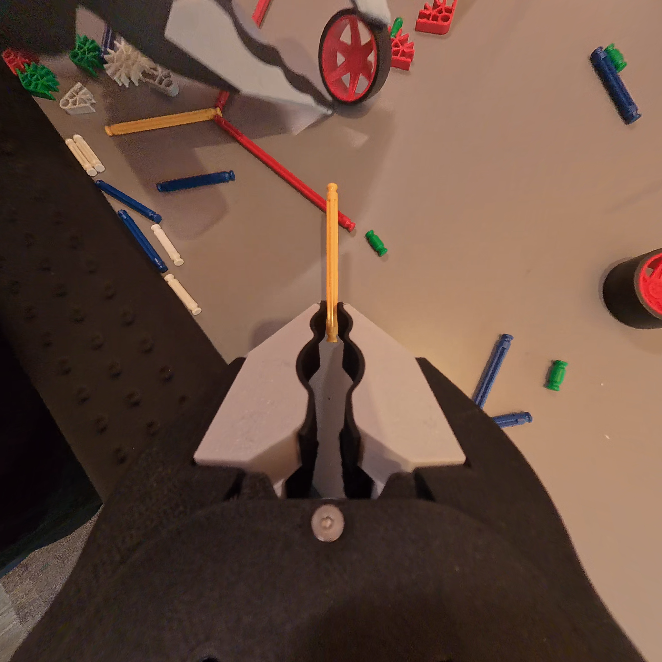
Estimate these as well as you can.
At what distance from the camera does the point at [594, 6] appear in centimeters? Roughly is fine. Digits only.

19

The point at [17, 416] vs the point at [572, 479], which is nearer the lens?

point at [572, 479]

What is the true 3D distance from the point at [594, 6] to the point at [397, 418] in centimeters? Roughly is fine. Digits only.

32

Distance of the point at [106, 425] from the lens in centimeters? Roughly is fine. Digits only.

16

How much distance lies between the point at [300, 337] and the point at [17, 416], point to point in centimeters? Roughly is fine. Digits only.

23

